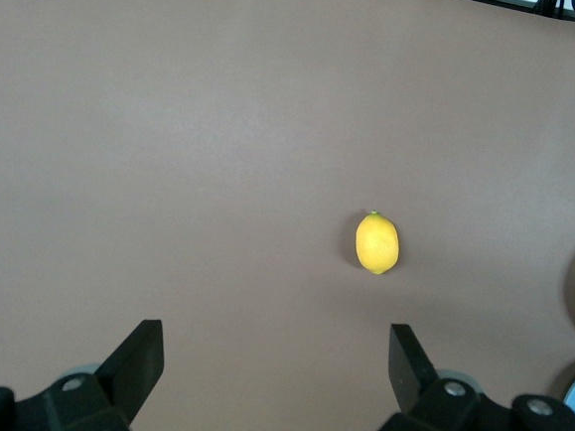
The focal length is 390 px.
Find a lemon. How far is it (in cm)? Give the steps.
Position in the image: (375, 234)
Edge pixels: (377, 213), (377, 273)
Apparent size = 273 - 213 = 60 px
Real size ≈ 8.9 cm
Distance from the camera = focal length * real size / apparent size = 390 * 8.9 / 60 = 57.9 cm
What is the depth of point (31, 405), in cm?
10.2
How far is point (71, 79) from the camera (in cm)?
64.0
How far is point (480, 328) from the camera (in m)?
0.603
